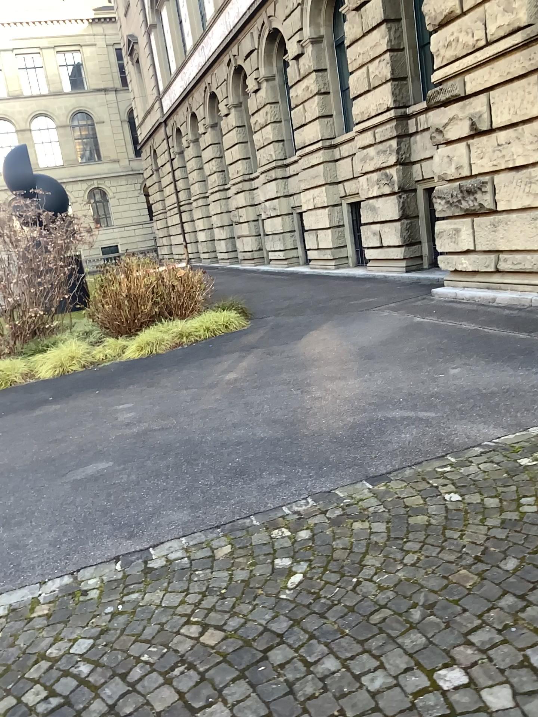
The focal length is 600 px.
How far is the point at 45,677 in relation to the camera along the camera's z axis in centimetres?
230

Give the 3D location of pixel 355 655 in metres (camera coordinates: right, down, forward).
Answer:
(0.31, 1.09, 2.15)

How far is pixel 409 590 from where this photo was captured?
2441 mm

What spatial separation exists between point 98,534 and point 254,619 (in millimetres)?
1325

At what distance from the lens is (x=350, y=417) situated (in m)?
4.61

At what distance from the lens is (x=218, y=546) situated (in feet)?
10.0

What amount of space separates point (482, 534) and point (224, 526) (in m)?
1.33

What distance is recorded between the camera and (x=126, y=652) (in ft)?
7.78

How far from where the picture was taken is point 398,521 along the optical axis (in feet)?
9.84

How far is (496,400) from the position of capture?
4402 millimetres

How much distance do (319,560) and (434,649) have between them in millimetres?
761

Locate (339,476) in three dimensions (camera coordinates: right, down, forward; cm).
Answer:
(43, 76, 364)

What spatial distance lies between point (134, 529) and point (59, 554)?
0.41 m

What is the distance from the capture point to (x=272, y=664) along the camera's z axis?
2186 mm

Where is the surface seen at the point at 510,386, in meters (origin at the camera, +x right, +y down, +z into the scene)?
(1.87, 0.28, 4.63)

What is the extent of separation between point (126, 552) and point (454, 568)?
1659 mm

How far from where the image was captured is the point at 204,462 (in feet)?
13.9
